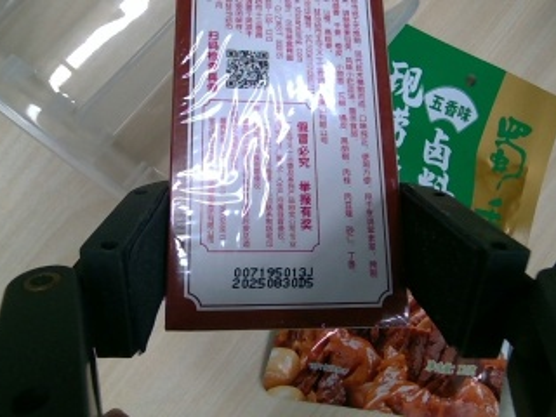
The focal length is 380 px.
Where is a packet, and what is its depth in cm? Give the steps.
Position in the image: (282, 263)
Edge pixels: (172, 165), (395, 165)
Span in the image = 395 - 172 = 223 px
Physical span ≈ 5.3 cm
Depth = focal length · physical span / span in the image = 380 · 5.3 / 223 = 9.0 cm
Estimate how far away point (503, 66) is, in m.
0.249
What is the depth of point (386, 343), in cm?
22.4
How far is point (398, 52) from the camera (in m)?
0.217
